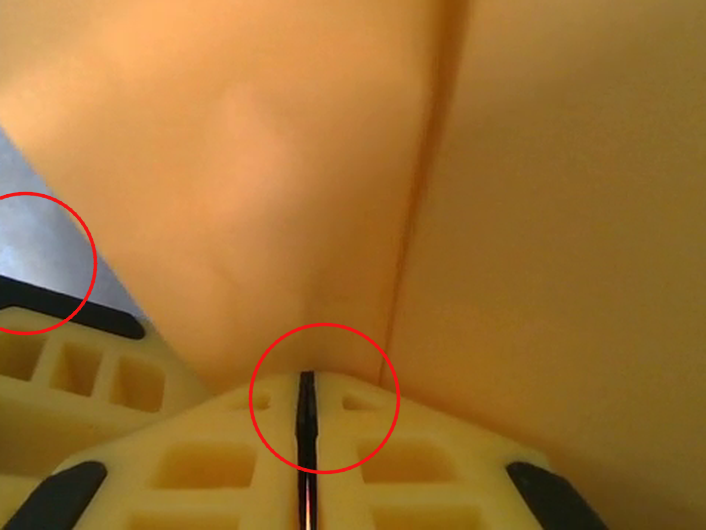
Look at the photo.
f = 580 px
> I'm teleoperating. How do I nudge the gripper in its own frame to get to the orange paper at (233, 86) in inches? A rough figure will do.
Left: 0 inches, up: 2 inches, forward: 1 inch
